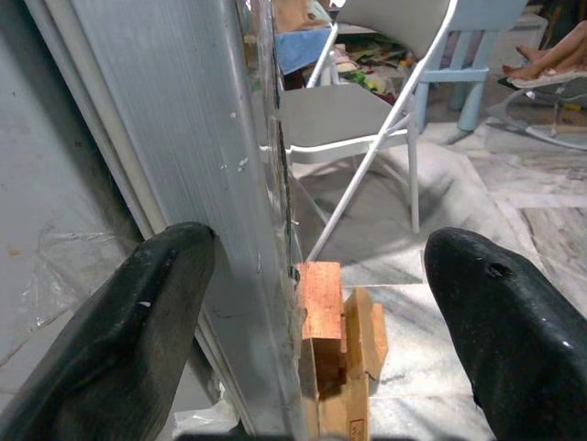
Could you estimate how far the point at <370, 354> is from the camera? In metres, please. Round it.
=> 0.84 metres.
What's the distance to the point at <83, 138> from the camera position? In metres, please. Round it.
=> 0.09 metres.
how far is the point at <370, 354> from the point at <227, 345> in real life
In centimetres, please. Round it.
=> 76 centimetres.
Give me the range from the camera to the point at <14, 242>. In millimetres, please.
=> 99 millimetres.
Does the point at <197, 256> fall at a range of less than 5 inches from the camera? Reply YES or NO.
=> YES.
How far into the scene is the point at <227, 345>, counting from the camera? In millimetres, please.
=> 145 millimetres.
